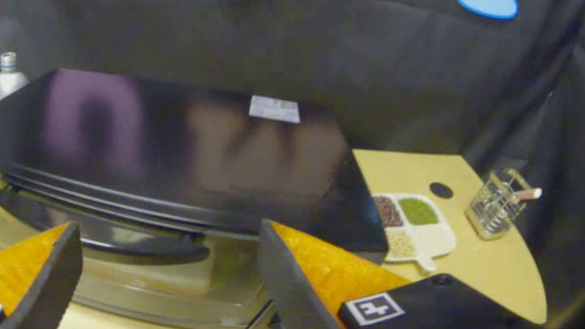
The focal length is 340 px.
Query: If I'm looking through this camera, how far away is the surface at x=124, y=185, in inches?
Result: 7.1
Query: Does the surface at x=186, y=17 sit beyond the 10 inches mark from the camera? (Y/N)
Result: Y
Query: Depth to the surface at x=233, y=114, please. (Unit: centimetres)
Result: 29.4
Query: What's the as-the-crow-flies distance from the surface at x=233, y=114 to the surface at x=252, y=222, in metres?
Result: 0.142
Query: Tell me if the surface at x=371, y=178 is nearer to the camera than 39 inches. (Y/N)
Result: Y
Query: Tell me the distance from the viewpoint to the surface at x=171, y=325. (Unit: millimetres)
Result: 272
